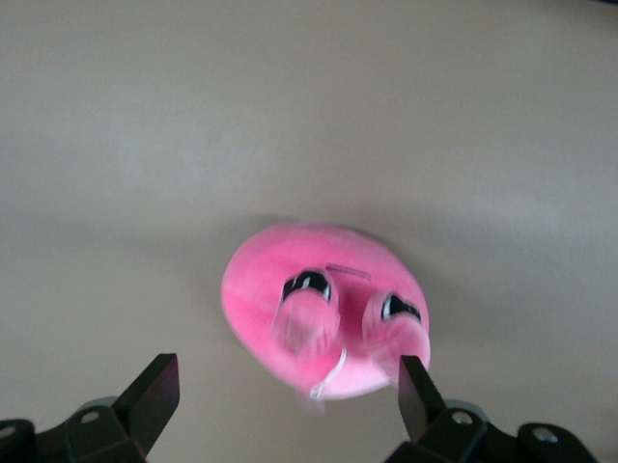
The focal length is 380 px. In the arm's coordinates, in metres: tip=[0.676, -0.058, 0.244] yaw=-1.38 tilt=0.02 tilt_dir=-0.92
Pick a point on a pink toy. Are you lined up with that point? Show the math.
Pink toy: pixel (321, 301)
Where the gripper would land: (293, 331)
Error right in the image: about 0.017 m
Error up in the image: about 0.017 m
Image right, in the arm's axes = (cos(yaw), sin(yaw)) = (cos(-1.38), sin(-1.38)) = (0.190, -0.982)
Image up, in the arm's axes = (-sin(yaw), cos(yaw)) = (0.982, 0.190)
Move = error right * image right + error up * image up = 0.017 * (0.190, -0.982) + 0.017 * (0.982, 0.190) = (0.020, -0.013) m
Target = tip + move = (0.676, -0.058) + (0.020, -0.013) = (0.696, -0.071) m
Distance to move = sqrt(0.020^2 + (-0.013)^2) = 0.024 m
Lined up (within 0.02 m)? 0.024 >= 0.02, so no
